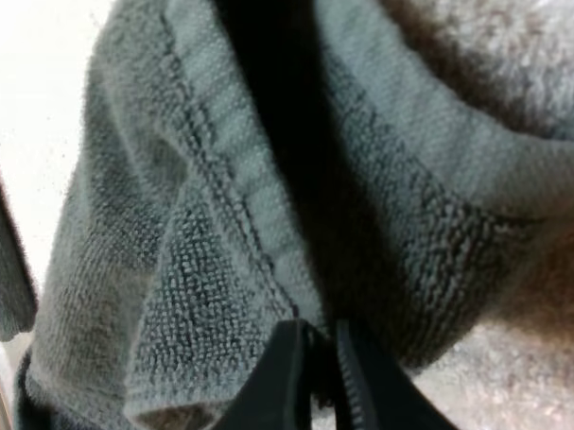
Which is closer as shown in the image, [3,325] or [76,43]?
[76,43]

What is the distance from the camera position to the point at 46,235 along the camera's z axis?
13.36 inches

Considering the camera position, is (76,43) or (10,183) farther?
(10,183)

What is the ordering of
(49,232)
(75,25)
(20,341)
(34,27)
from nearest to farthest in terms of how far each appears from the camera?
(75,25) → (34,27) → (49,232) → (20,341)

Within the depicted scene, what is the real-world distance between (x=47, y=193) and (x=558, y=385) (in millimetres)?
276

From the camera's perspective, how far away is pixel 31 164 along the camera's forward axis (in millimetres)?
325

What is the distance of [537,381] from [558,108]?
0.196 feet

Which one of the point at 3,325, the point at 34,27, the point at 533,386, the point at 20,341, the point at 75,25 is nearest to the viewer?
the point at 533,386

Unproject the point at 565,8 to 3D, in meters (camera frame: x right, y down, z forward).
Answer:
(0.050, -0.037, 0.104)

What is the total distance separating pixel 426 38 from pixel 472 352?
0.074 m

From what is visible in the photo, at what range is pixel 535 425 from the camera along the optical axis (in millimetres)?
130

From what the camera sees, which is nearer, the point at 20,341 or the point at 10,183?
the point at 10,183

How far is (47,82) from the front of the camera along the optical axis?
0.279m

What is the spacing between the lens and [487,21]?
0.377 feet

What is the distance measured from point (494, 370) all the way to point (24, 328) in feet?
1.150

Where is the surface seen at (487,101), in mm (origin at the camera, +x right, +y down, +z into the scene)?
(42, -23, 120)

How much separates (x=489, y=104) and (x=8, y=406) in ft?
1.861

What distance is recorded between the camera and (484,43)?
0.384 feet

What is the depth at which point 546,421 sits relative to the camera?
0.128 metres

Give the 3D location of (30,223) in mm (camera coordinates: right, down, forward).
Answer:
(-155, 5, 353)

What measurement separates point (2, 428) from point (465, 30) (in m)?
0.598

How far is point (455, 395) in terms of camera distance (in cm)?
14.5

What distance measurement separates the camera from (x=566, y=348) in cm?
12.0
